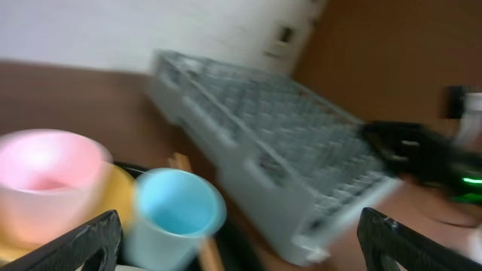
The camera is 25.2 centimetres above the work surface.
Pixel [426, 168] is 17.2 centimetres above the work surface.
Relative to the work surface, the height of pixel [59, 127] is 0.0 centimetres.
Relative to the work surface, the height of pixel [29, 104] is 0.0 centimetres.
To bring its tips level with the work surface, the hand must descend 18.2 centimetres.
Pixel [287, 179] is 8.4 centimetres above the work surface.
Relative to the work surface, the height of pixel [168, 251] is 6.7 centimetres.
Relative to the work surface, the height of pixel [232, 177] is 1.9 centimetres.
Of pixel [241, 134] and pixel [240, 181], pixel [240, 181] is lower.
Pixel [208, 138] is 3.4 centimetres above the work surface.
